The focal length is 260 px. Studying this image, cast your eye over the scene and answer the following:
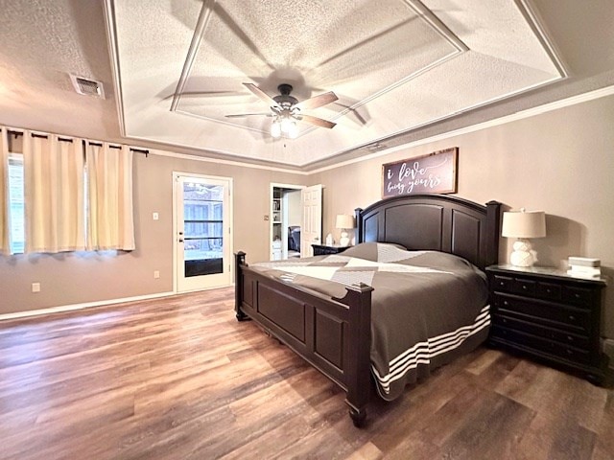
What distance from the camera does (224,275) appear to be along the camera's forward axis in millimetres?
5012

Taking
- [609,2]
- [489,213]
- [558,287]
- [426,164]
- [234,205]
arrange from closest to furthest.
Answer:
[609,2]
[558,287]
[489,213]
[426,164]
[234,205]

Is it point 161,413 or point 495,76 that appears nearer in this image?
point 161,413

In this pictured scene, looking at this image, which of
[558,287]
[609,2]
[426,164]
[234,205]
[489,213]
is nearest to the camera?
[609,2]

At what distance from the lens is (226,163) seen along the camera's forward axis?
496cm

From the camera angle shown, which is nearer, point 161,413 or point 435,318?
point 161,413

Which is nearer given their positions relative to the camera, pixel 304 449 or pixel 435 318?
pixel 304 449

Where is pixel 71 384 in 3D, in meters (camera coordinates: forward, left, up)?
(2.01, 1.83, -1.21)

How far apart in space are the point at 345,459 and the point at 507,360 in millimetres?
1933

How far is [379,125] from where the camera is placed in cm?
341

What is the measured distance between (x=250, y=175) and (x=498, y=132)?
160 inches

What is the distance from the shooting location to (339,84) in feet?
8.30

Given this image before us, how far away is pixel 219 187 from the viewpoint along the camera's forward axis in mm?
4941

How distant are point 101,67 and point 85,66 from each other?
0.11 m

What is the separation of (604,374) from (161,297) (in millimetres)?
5292

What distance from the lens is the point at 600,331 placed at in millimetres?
2066

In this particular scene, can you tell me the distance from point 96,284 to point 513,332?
534 centimetres

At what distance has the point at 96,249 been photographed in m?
3.79

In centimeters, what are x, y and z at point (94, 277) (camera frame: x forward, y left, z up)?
(386, 317, -71)

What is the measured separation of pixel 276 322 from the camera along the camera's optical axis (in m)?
2.57

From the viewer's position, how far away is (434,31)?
1.80 m

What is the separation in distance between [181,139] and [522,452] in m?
4.76

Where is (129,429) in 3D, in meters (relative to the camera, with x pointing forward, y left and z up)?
(1.59, 1.09, -1.23)
